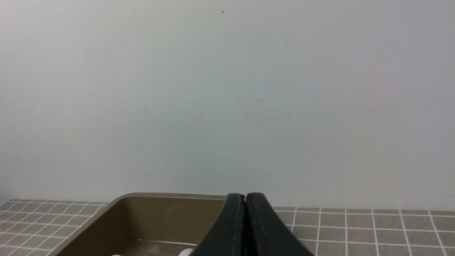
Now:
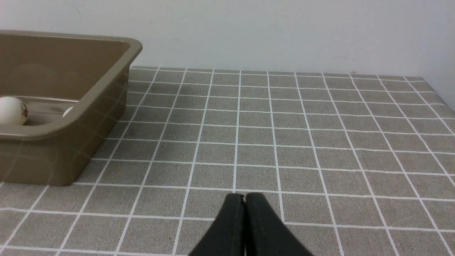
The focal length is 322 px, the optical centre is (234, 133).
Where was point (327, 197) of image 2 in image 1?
out of view
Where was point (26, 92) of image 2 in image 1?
[177, 237]
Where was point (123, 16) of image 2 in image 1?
[245, 171]
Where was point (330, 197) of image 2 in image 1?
out of view
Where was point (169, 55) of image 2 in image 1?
[281, 198]
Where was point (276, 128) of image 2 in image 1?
out of view
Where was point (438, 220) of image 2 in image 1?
out of view
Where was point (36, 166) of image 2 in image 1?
out of view
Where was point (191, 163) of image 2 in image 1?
out of view
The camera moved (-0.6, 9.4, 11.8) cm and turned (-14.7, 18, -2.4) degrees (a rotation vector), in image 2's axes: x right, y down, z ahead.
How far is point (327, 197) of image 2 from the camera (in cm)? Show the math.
Match in image 1: out of view, so can't triangulate
Estimated depth ~ 33.5 cm
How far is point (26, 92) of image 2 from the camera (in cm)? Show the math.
Match in image 1: (177, 237)
Lens distortion: small
Corrected for the turn = (177, 237) rotated by (14.7, -18, 2.4) degrees = (65, 152)
Parallax in y = 152 - 92 = 60 px
Pixels from centre = 152 - 133 = 19 px
Depth = (focal length * move down - pixels from centre * move ahead) / parallax = (322 * 9.4 - 19 * 11.8) / 60 = (3026.8 - 224.2) / 60 = 2802.6 / 60 = 46.7 cm
